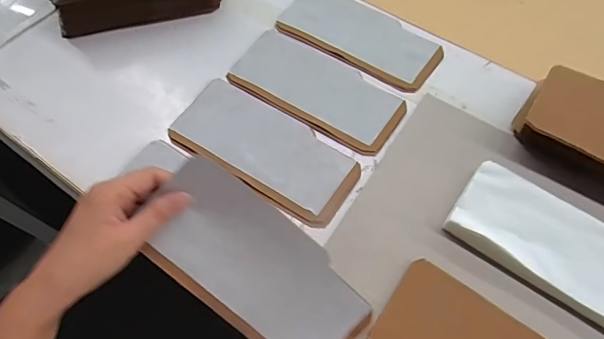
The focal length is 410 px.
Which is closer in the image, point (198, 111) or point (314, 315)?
point (314, 315)

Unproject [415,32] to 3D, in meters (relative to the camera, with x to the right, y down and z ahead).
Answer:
(0.159, -0.193, 0.572)

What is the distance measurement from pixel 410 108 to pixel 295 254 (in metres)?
0.253

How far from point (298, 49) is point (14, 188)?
116.7 centimetres

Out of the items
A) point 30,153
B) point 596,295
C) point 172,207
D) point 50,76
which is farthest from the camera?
point 50,76

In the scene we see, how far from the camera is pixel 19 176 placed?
1.279 meters

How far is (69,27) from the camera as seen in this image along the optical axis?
0.566 m

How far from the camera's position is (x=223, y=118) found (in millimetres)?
507

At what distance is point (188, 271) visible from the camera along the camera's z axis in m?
0.349

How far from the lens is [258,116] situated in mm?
507

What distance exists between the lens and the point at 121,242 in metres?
0.323

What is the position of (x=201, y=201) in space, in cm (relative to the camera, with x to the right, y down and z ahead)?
(-8.5, 2.7, 34.6)

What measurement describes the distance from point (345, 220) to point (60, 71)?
16.84 inches

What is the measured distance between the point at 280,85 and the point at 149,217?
0.893 ft

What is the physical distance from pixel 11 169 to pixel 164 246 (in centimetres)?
120.1

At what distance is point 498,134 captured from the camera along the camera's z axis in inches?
19.50

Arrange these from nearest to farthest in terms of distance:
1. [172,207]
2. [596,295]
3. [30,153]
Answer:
[172,207] → [596,295] → [30,153]

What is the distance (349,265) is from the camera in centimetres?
42.3

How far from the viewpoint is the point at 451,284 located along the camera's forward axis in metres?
0.418

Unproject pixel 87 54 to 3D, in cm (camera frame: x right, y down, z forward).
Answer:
(-29.9, -16.1, 56.9)

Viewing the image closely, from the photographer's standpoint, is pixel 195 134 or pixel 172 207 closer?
pixel 172 207

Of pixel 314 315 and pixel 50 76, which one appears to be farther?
pixel 50 76

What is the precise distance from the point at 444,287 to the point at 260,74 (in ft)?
1.137
